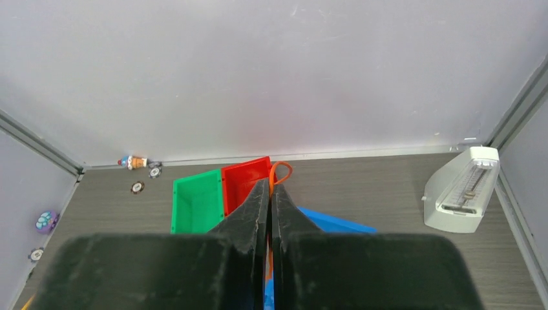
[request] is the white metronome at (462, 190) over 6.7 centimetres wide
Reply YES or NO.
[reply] YES
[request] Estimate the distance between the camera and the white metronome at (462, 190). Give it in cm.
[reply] 48
